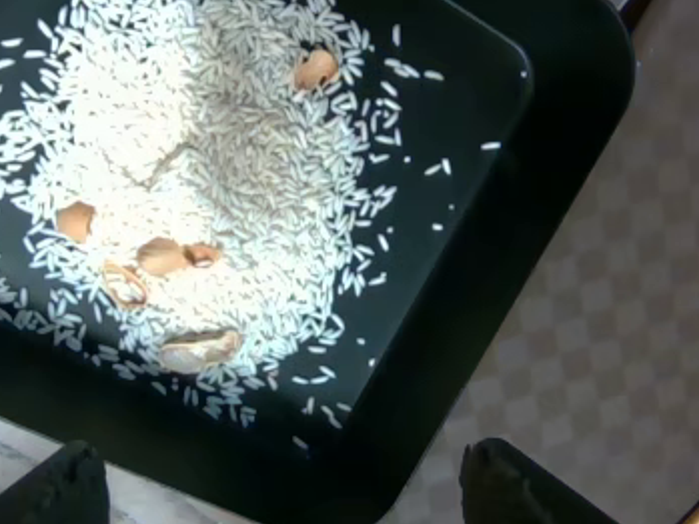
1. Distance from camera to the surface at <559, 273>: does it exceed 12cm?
Yes.
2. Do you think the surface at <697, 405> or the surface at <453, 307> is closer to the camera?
The surface at <453, 307>.
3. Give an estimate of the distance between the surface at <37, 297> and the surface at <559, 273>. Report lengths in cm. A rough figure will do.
About 19cm.
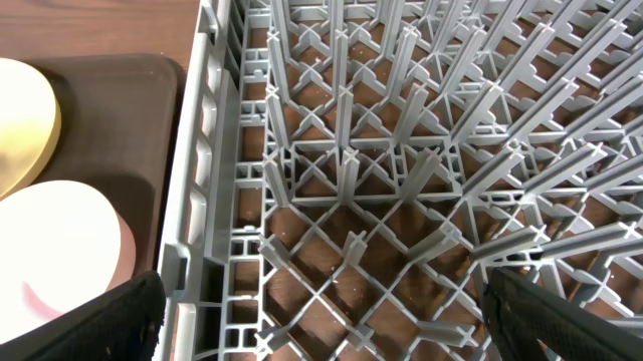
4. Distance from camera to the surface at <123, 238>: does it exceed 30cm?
No.
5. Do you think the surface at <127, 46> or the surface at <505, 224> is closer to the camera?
The surface at <505, 224>.
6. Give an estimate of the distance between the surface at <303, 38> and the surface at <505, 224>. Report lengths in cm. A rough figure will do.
About 26cm.
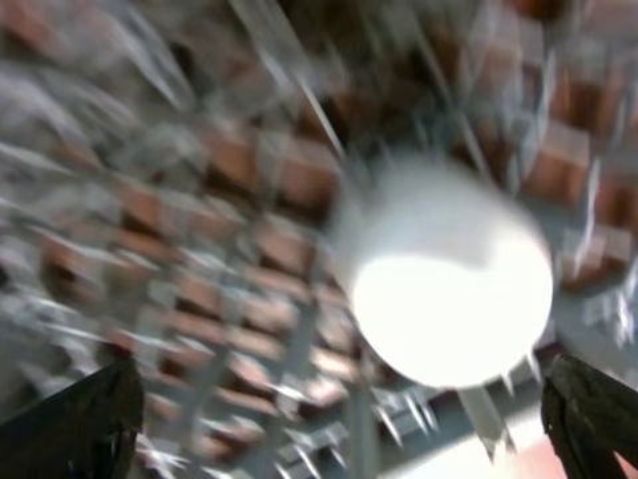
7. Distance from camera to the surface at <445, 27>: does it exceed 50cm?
No.
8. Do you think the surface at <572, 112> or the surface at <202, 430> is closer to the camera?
The surface at <572, 112>.
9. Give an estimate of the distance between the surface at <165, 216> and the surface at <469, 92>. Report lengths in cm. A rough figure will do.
About 17cm.
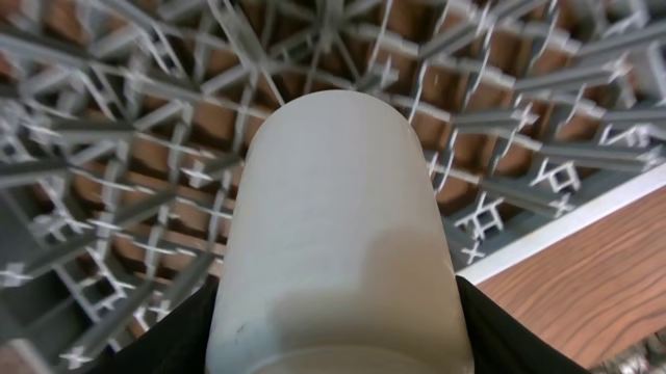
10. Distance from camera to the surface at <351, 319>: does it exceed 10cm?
No.
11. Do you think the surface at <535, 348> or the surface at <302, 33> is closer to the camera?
The surface at <535, 348>.
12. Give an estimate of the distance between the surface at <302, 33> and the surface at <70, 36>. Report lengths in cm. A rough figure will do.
About 16cm.
